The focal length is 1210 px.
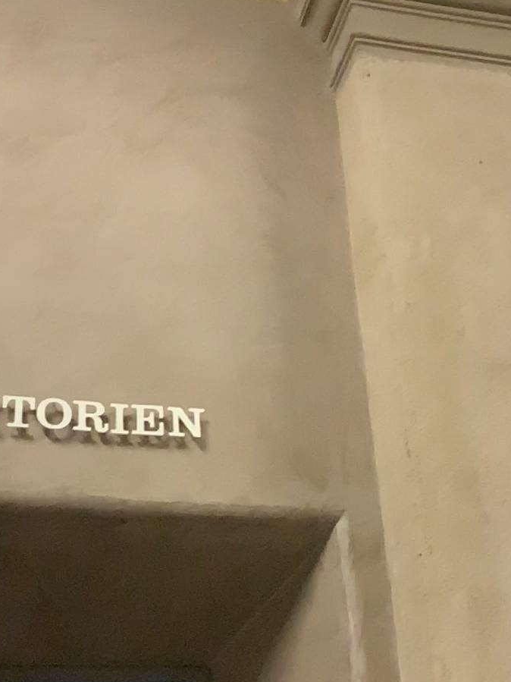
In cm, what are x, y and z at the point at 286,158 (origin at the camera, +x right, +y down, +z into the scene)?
(8, -46, 306)

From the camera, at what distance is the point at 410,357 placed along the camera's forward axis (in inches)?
104

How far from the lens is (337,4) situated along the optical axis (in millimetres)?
3131

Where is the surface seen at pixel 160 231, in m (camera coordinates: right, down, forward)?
(-0.22, -0.25, 2.86)

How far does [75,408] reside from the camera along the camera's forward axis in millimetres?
2558

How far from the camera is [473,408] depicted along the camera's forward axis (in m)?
2.60

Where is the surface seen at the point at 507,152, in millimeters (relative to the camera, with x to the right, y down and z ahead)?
(621, -462, 3013)

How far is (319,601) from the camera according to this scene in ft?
8.52

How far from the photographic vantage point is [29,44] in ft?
9.93

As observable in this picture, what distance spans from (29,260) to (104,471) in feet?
1.73

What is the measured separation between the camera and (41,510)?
8.04 ft

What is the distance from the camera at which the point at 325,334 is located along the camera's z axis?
9.26 feet

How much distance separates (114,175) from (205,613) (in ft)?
3.45

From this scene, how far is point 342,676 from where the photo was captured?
2459 mm

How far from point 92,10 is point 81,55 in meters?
0.17
